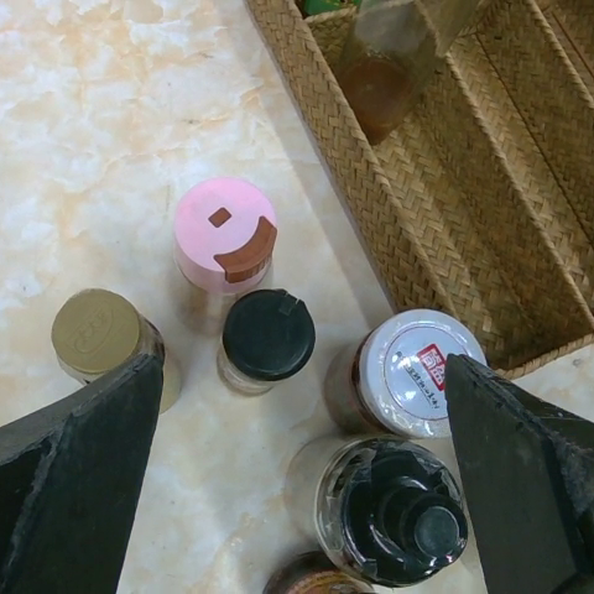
**Question:** Which direction and how far sideways to align the fingertips with the white-capped jar at (416, 368) (metres)?
**Answer:** 0.054 metres to the right

**Question:** aim check on the black-capped jar at (265, 335), tolerance 0.04 metres
**Answer:** no

**Question:** How far are the fingers' ends from the black pump-topped bottle (metres)?
**Answer:** 0.089 metres

